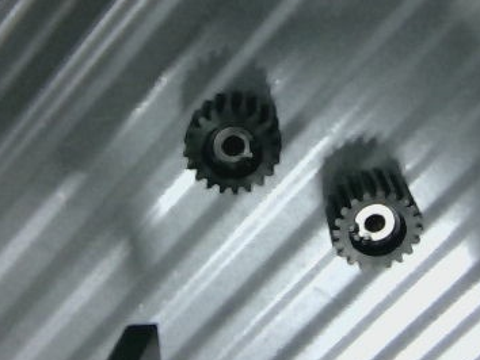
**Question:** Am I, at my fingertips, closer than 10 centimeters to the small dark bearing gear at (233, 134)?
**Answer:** yes

